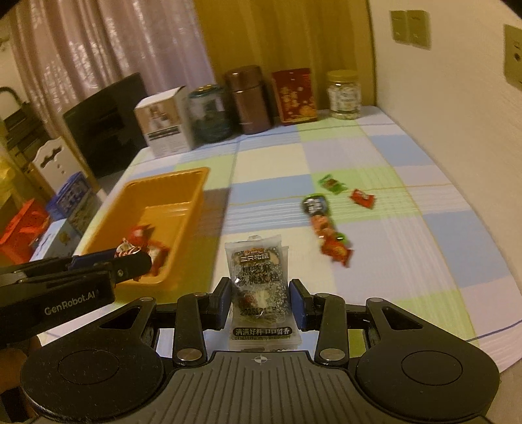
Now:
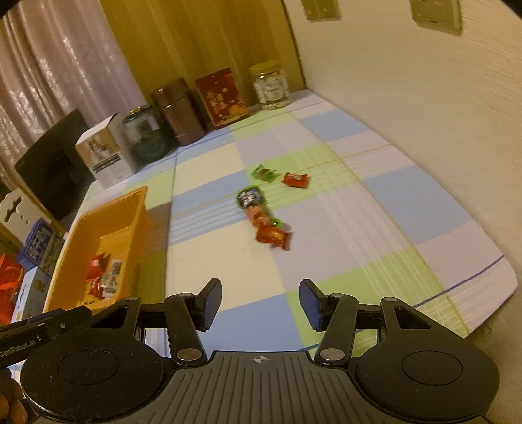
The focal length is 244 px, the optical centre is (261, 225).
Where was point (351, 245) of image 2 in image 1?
[405, 275]
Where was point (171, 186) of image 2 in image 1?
[230, 173]
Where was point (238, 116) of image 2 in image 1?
[307, 118]
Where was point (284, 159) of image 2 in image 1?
[351, 173]
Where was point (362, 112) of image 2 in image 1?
[430, 144]
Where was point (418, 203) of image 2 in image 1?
[469, 249]
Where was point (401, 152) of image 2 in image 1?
[460, 194]
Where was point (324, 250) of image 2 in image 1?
[381, 275]
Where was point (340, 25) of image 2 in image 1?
[426, 54]
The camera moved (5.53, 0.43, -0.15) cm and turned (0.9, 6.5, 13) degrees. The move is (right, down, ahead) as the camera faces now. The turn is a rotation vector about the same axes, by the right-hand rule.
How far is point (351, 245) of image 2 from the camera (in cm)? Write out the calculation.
In image 1: (405, 275)
Lens distortion: too large to triangulate
Estimated depth ≈ 30.2 cm
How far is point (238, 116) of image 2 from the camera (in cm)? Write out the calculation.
In image 1: (307, 118)
Lens distortion: too large to triangulate
Estimated depth ≈ 66.6 cm
